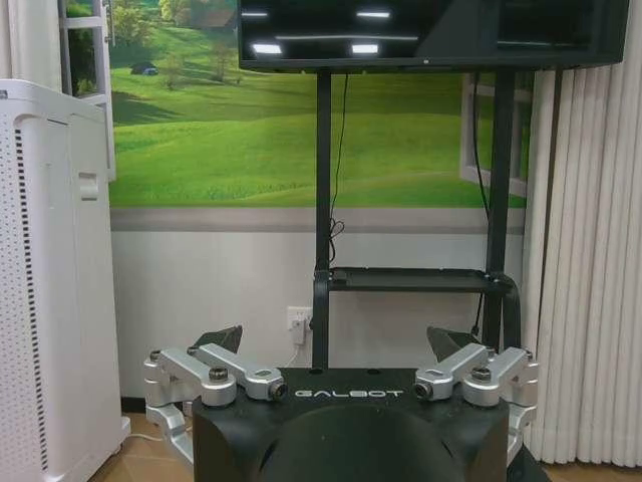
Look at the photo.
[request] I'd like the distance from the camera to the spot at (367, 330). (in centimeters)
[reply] 135.6 cm
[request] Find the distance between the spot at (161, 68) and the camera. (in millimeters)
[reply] 1307 mm
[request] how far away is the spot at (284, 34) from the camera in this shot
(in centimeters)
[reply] 100.0 cm
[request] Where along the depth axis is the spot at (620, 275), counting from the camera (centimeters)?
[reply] 110.6 cm
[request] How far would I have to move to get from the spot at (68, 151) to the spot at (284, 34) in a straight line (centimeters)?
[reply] 60.8 cm
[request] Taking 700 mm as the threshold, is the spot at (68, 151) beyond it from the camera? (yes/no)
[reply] yes
